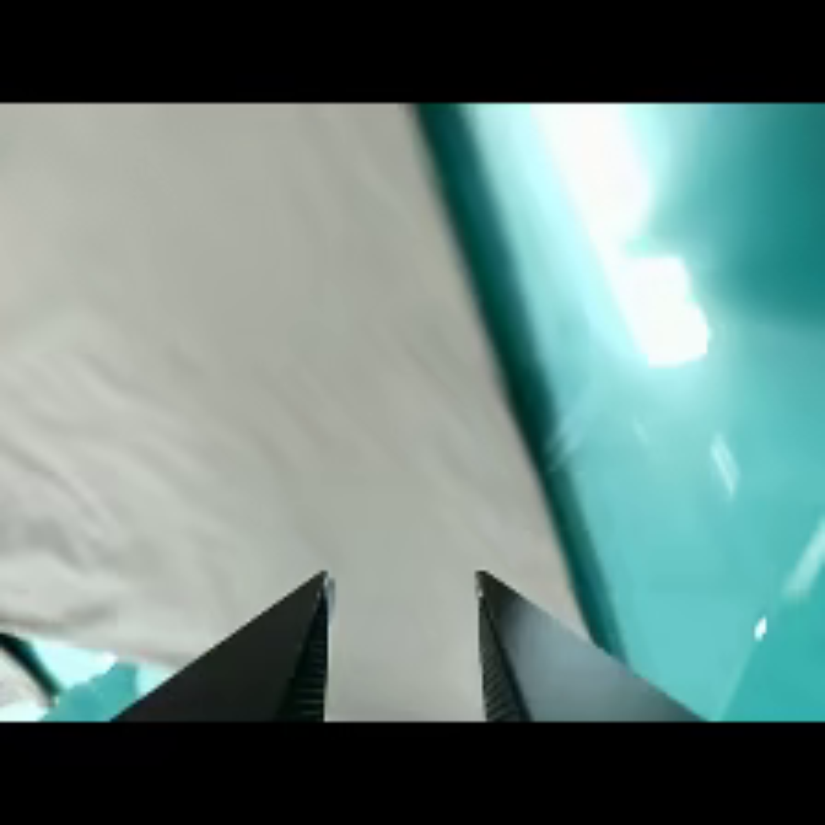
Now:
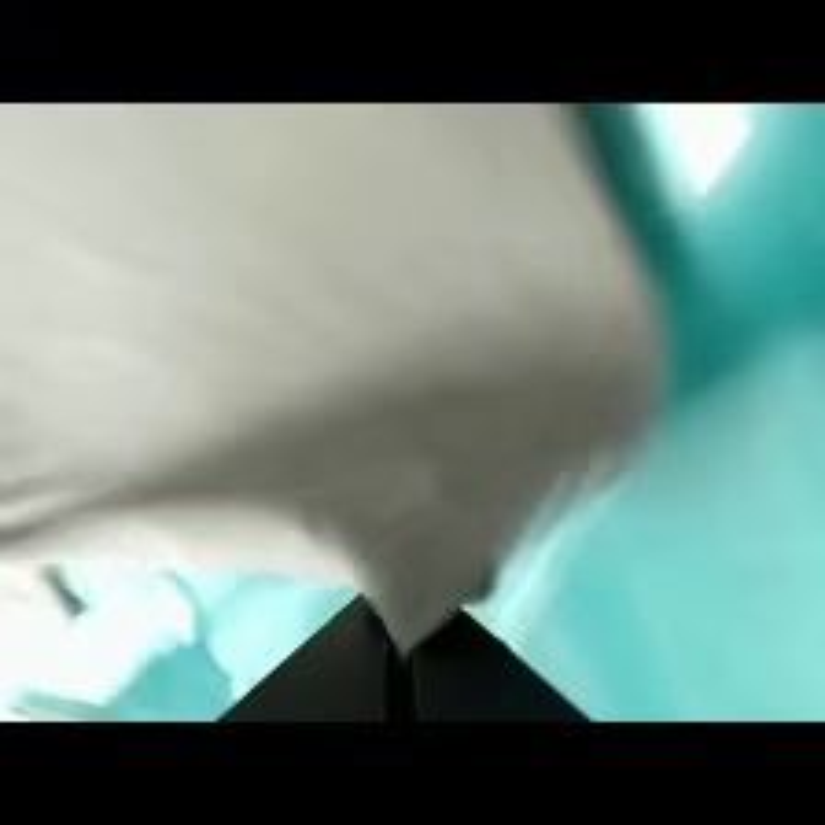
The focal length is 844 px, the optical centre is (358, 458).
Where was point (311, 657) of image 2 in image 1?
on the gripper
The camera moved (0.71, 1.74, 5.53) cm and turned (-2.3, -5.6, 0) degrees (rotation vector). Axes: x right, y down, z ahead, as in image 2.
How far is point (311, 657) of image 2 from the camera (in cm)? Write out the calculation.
In image 1: it moves with the camera, so can't triangulate
Estimated depth ≈ 14.7 cm
